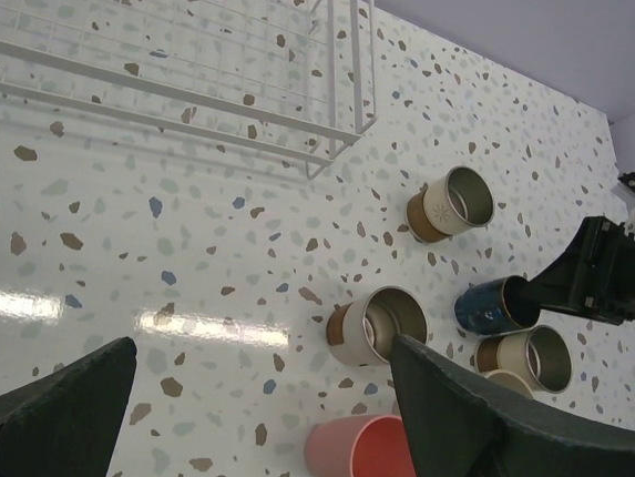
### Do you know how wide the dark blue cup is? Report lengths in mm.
82

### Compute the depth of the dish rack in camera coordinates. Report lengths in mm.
535

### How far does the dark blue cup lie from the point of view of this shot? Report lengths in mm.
502

